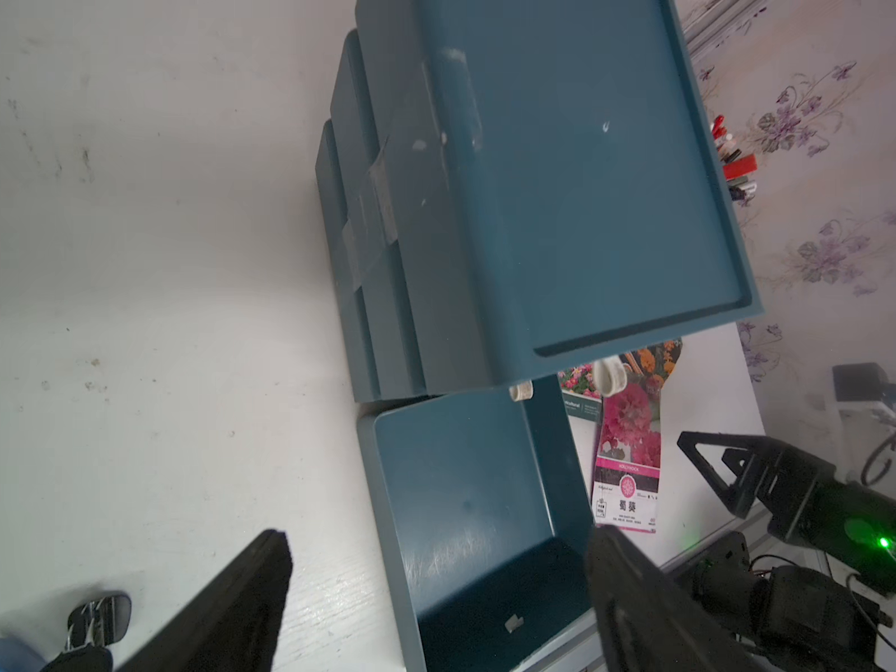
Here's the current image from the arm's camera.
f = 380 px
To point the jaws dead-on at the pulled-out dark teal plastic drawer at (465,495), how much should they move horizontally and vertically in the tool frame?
2.1 centimetres right and 20.7 centimetres down
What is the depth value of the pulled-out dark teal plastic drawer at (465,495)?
36.2 centimetres
